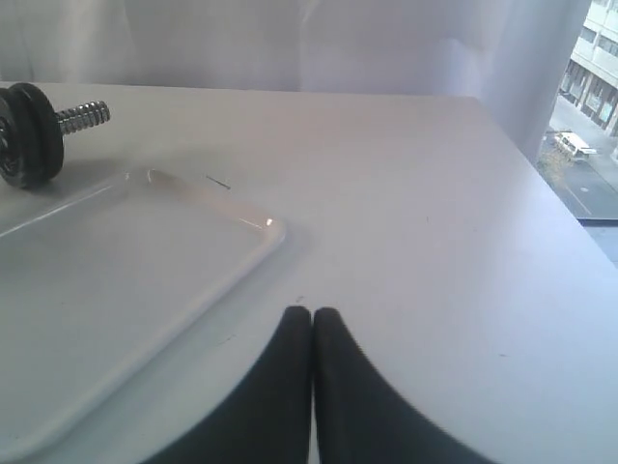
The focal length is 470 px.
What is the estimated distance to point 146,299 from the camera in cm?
36.9

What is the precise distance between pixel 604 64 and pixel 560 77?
1.726 metres

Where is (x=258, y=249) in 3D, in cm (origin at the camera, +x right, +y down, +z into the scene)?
(-4.4, 3.6, 42.3)

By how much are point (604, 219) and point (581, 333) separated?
5.748 ft

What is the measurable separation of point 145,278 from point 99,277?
0.036 meters

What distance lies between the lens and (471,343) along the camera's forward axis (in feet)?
1.129

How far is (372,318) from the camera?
1.184 feet

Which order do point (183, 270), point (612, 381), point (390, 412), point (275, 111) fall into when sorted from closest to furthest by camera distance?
1. point (390, 412)
2. point (612, 381)
3. point (183, 270)
4. point (275, 111)

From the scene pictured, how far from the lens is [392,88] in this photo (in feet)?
2.431

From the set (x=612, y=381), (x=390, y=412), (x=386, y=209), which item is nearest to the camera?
(x=390, y=412)

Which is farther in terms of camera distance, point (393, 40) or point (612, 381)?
point (393, 40)

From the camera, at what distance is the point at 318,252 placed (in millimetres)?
423

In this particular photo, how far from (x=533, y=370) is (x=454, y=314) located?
0.212ft

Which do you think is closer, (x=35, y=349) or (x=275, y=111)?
(x=35, y=349)

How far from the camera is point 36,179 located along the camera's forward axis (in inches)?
18.89

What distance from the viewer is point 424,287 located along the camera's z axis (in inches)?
15.41

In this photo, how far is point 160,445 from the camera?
0.274m

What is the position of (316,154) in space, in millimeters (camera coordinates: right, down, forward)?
(10, -67, 582)

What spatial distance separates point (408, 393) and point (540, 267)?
19.0 centimetres

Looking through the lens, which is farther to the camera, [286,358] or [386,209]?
[386,209]

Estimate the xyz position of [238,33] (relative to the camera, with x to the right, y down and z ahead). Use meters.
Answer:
(-0.101, -0.256, 0.699)

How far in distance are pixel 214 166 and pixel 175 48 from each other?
0.273m

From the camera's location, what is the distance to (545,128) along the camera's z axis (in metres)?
0.732
